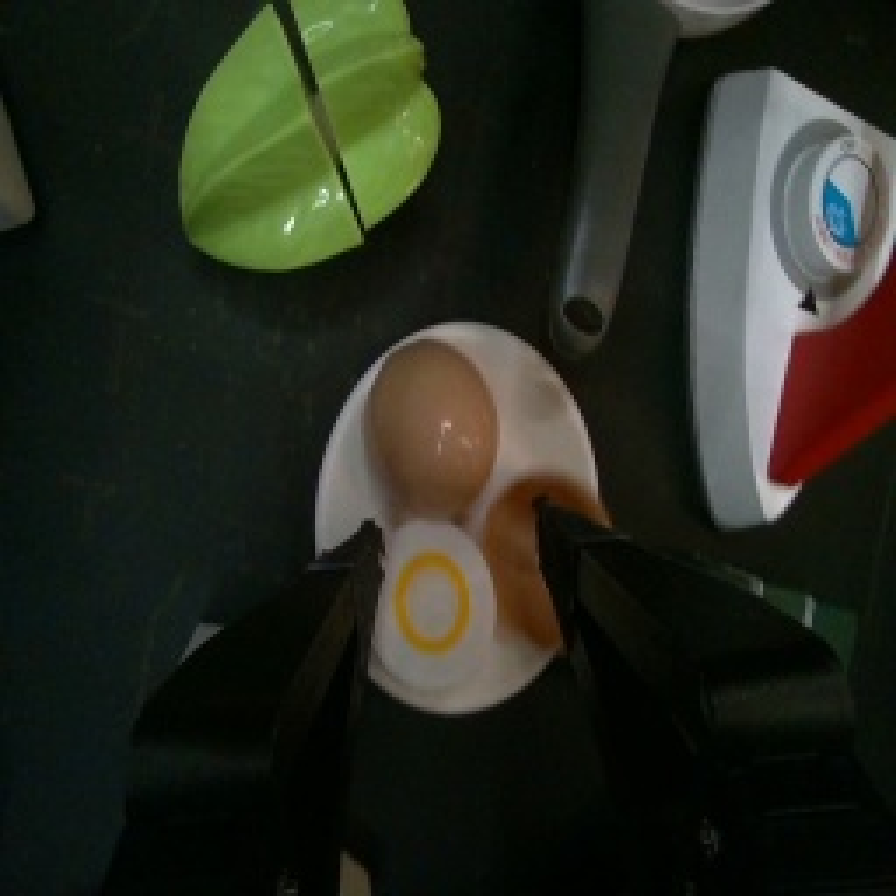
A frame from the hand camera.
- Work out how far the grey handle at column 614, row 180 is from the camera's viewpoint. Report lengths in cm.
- 16.3 cm
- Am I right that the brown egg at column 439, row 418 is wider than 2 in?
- No
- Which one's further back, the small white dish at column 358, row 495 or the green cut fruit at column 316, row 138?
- The small white dish
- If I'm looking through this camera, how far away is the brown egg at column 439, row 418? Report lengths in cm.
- 15.9 cm
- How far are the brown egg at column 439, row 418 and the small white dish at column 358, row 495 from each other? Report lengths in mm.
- 39 mm
